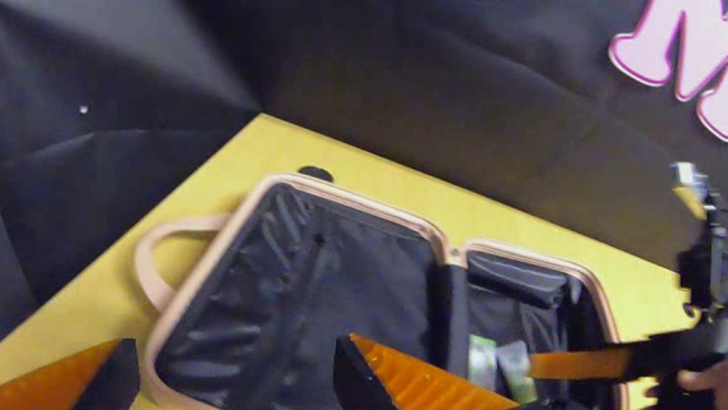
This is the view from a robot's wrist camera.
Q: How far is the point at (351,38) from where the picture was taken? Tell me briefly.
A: 52.2 centimeters, roughly.
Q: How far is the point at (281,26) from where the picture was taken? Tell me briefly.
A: 52.1 centimeters, roughly.
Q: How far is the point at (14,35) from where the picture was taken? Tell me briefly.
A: 33.8 centimeters, roughly.
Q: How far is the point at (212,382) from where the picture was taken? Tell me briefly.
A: 26.3 centimeters, roughly.
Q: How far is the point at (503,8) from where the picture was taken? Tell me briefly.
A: 44.5 centimeters, roughly.
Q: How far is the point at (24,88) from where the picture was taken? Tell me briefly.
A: 38.9 centimeters, roughly.
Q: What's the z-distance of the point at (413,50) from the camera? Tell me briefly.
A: Maybe 51.9 centimeters.
